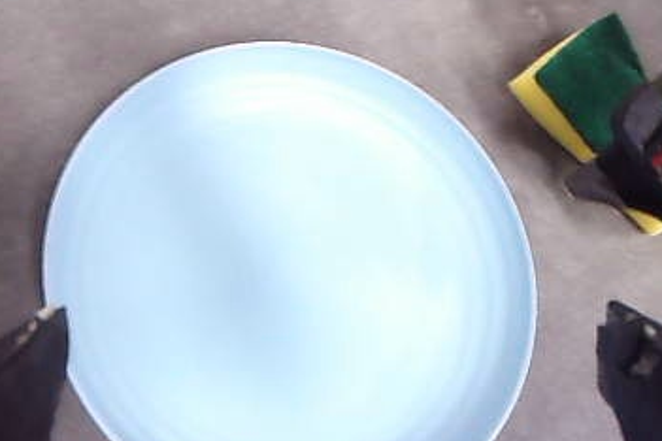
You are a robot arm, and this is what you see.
Please estimate how far the plate near (291, 287) lies ahead of the gripper tips along its pointing axis. I need it in centimeters.
20.4 cm
Does the end effector have to travel left to line up with the plate near (291, 287)?
yes
